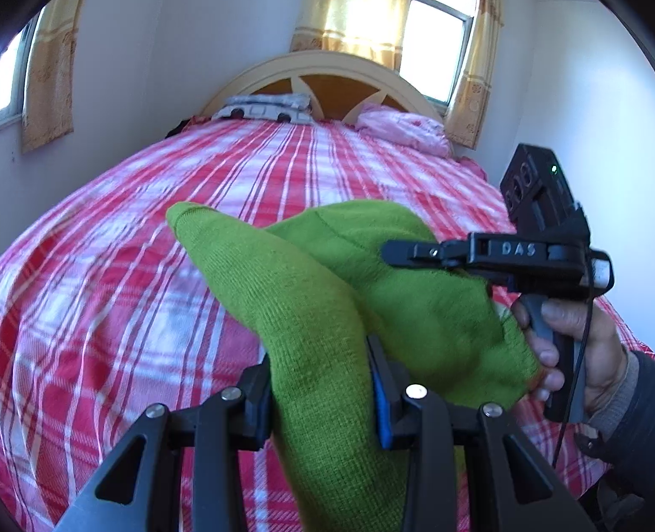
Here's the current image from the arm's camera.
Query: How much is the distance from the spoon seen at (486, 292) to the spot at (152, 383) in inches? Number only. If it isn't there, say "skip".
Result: skip
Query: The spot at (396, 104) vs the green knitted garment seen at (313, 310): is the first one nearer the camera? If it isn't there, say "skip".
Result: no
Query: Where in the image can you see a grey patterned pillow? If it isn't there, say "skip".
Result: (263, 107)
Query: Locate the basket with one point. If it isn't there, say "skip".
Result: skip
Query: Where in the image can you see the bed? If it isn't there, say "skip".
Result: (118, 284)
